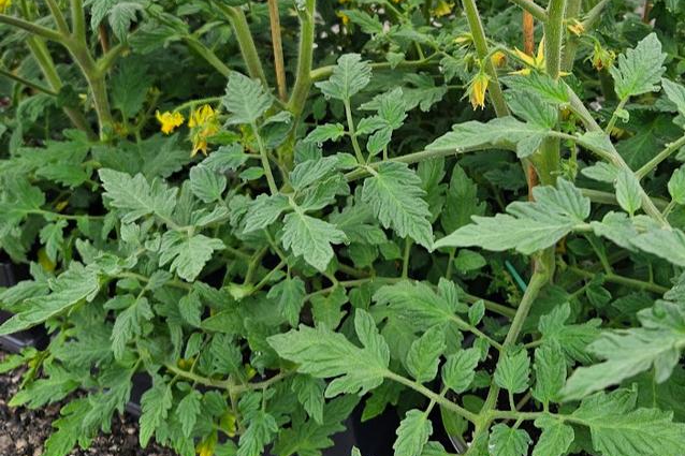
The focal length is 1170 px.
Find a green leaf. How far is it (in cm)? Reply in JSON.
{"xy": [527, 222], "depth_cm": 81.3}
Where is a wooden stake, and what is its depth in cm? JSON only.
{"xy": [276, 38], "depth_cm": 116.8}
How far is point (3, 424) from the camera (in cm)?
145.3
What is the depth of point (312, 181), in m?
0.996
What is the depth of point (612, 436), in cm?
89.1
